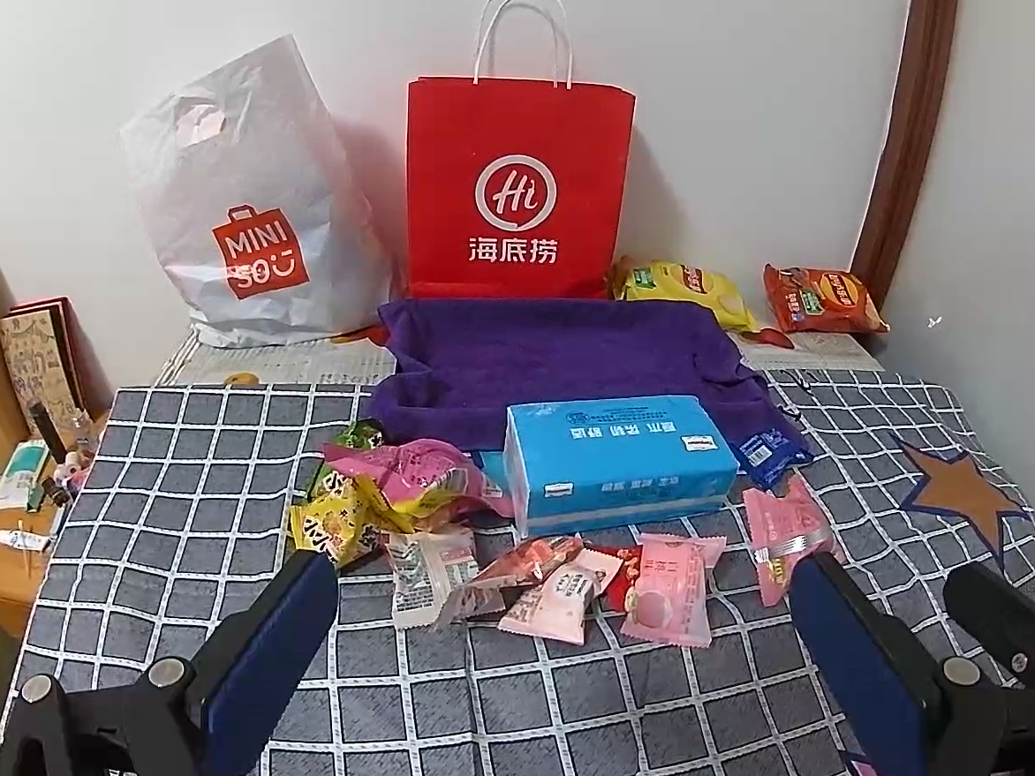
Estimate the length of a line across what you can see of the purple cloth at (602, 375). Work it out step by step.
True span ≈ 34.0 cm
Edge pixels: (393, 375), (757, 375)
Span in the image = 757 - 393 = 364 px
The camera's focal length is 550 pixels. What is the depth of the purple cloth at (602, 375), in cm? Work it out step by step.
Depth = focal length * true span / span in the image = 550 * 34.0 / 364 = 51.4 cm
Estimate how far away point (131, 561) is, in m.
0.284
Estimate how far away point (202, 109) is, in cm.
34.8
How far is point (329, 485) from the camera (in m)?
0.364
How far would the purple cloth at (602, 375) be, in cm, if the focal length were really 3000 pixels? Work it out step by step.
Depth = focal length * true span / span in the image = 3000 * 34.0 / 364 = 280.2 cm
